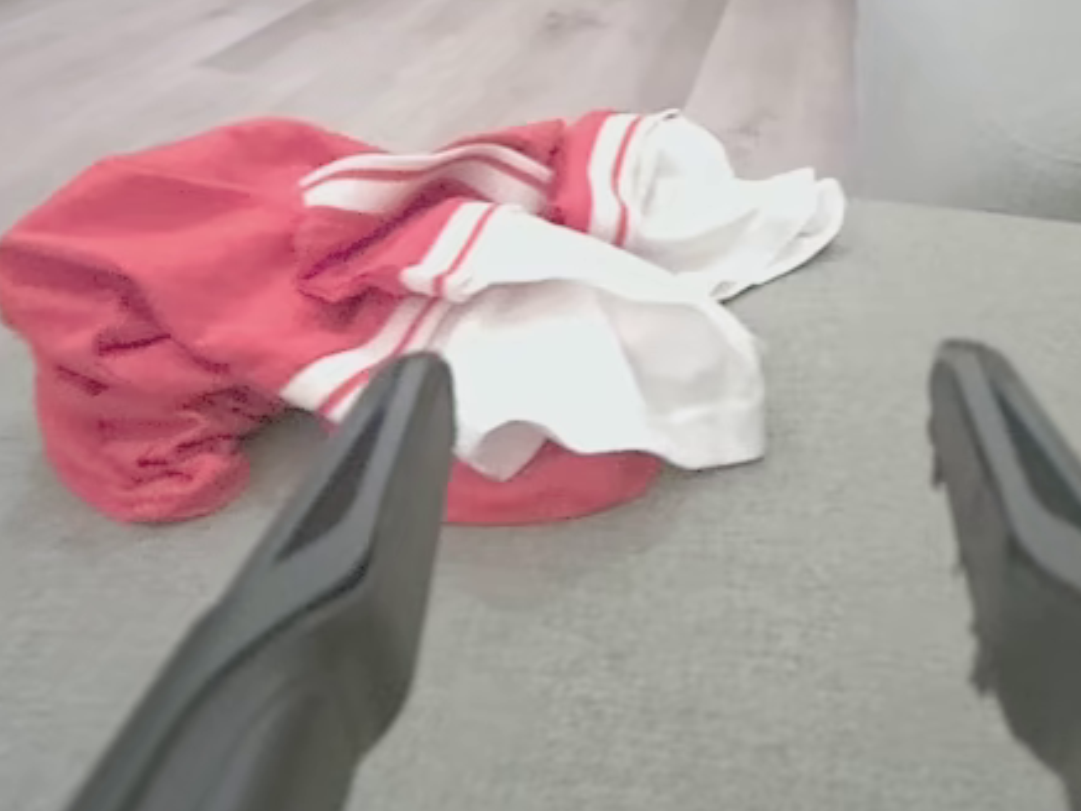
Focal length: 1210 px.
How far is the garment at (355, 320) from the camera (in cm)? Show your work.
True size: about 19.0 cm
Edge pixels: (12, 327), (729, 314)
Size in pixels = sqrt((729 - 12)^2 + (327 - 314)^2) = 717 px
Depth = focal length * true size / size in pixels = 1210 * 19.0 / 717 = 32.1 cm
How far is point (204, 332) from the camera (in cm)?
32.1
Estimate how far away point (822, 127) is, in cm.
181.4
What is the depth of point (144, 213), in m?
0.34
